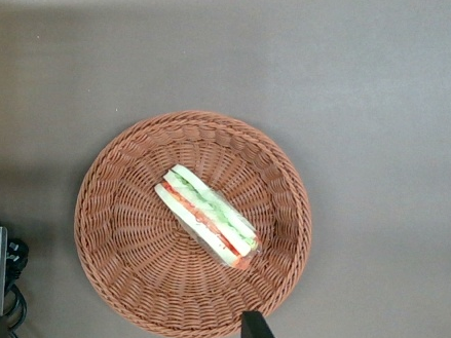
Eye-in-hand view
Q: To set a sponge in the same half of the image as the part of the round reddish-brown wicker basket at pixel (149, 269), should the robot put it in the left or right half?
A: Left.
Q: Placing ten identical items end to end, which would make the shorter row: ten of the round reddish-brown wicker basket at pixel (149, 269) or the sandwich?
A: The sandwich.
Q: Does the part of the round reddish-brown wicker basket at pixel (149, 269) lie within pixel columns 0 to width / 2?
A: Yes.
